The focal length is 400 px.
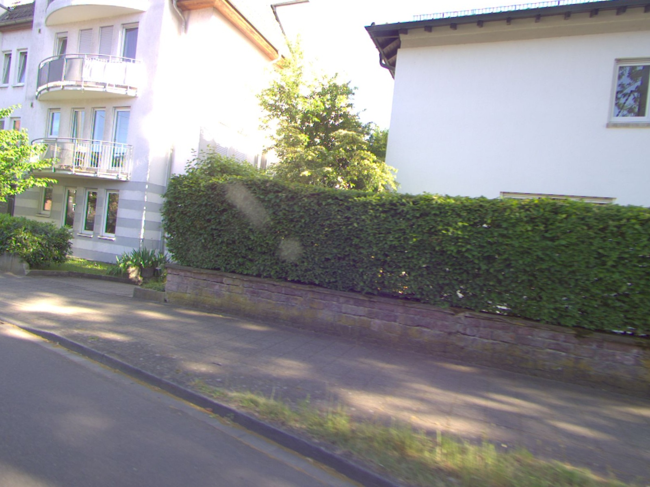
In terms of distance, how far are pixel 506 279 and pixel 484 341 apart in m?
0.85

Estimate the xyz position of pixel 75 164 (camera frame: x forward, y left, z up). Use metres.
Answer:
(13.63, 8.25, 2.50)

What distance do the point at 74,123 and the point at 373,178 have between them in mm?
11930

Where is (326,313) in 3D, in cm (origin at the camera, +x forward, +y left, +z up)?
(616, -3, -104)

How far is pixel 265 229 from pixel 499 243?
11.6 ft

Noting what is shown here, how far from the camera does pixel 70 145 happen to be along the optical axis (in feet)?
45.1

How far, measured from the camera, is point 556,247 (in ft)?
16.0

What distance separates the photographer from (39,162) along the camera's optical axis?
1383cm

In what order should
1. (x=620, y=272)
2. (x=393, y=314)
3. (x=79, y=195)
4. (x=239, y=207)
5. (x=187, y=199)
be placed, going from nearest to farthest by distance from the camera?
(x=620, y=272) < (x=393, y=314) < (x=239, y=207) < (x=187, y=199) < (x=79, y=195)

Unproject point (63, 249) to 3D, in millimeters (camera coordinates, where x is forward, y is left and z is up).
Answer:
(9877, 6313, -146)

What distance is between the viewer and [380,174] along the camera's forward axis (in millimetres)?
9163

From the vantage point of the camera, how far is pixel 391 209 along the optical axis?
5940 mm

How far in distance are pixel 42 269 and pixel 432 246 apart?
918 cm

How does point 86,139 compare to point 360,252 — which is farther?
point 86,139

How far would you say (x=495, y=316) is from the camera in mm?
5229

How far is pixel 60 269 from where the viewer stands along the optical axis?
10216 mm

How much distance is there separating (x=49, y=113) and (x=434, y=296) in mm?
16512

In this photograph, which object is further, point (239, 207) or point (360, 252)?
point (239, 207)

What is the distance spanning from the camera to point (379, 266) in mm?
5874

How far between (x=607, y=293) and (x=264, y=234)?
190 inches

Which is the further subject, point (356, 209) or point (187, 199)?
point (187, 199)

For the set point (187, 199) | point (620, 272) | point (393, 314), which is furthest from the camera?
point (187, 199)

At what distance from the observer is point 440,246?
5.51 meters
